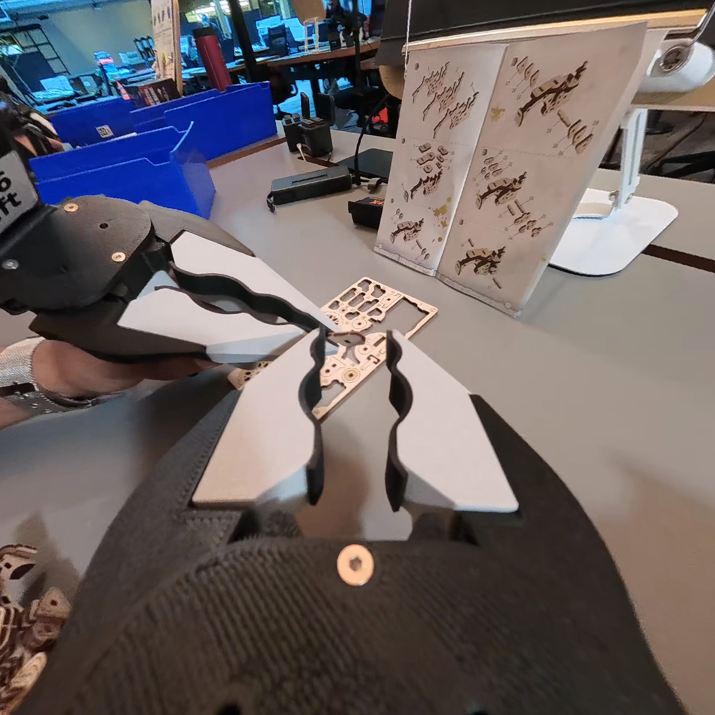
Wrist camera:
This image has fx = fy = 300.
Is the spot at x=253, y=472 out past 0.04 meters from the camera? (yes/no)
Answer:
yes
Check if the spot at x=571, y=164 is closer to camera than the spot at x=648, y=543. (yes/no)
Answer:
no
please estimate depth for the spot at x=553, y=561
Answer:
The camera is 0.054 meters from the spot at x=553, y=561.
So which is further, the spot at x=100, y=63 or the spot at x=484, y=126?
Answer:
The spot at x=100, y=63 is further away.
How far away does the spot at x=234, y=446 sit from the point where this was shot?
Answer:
About 0.075 meters.
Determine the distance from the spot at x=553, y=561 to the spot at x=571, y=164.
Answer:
Around 0.227 meters.
